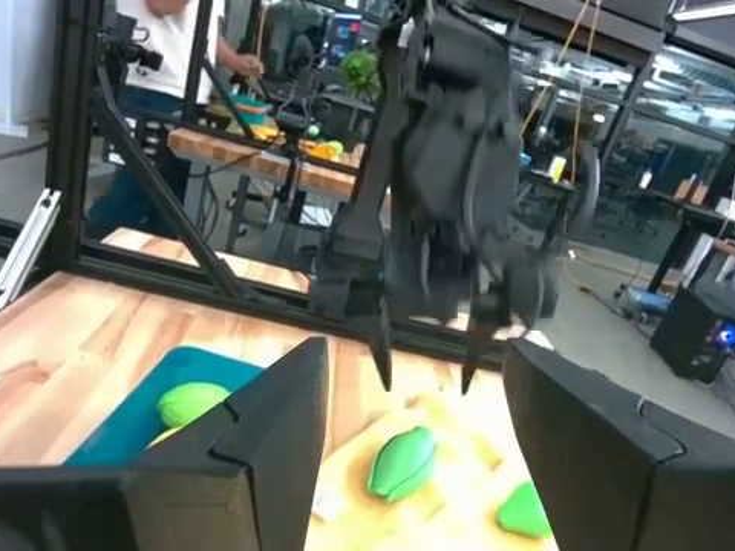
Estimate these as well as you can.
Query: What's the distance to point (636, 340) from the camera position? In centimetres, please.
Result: 350.6 centimetres
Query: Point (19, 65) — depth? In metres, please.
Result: 3.567 metres
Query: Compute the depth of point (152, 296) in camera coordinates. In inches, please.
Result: 26.0 inches
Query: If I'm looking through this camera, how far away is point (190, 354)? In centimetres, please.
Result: 46.5 centimetres
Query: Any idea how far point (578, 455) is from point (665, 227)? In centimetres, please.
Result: 547.6 centimetres
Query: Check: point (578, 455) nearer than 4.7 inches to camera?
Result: Yes
